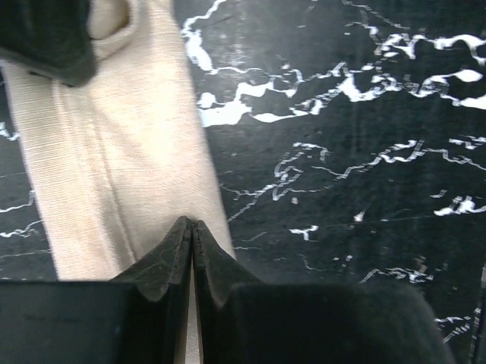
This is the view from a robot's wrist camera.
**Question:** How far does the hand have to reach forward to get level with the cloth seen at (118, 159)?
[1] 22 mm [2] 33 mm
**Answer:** 1

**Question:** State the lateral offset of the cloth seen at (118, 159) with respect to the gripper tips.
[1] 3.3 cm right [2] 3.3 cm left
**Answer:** 2

